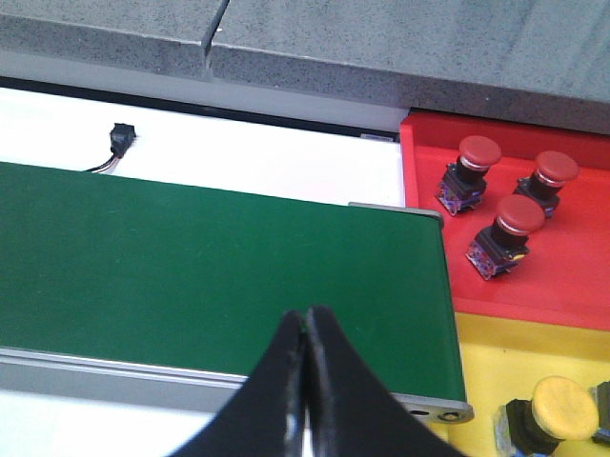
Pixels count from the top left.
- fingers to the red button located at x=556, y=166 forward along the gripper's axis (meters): 0.315
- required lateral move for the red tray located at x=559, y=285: right
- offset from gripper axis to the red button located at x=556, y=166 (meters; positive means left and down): -0.221, 0.034
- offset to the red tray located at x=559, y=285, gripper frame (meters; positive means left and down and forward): -0.228, 0.137, 0.284
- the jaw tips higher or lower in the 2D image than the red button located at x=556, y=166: lower
